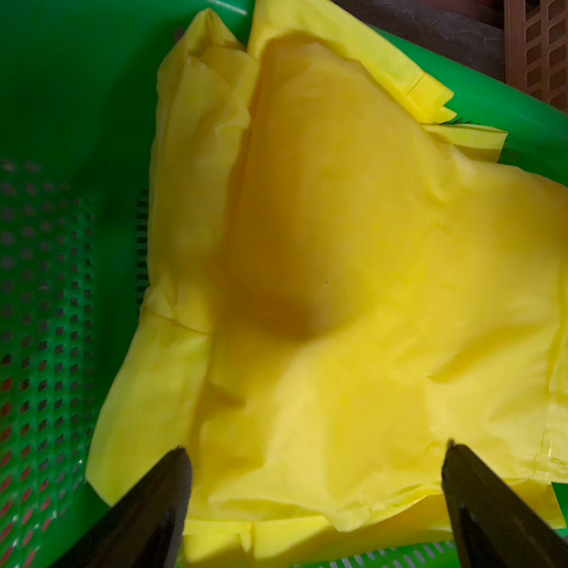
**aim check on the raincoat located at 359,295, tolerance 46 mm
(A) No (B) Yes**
B

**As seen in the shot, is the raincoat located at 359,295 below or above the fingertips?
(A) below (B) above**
B

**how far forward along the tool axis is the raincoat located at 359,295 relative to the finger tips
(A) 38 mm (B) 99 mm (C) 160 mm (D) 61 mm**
D

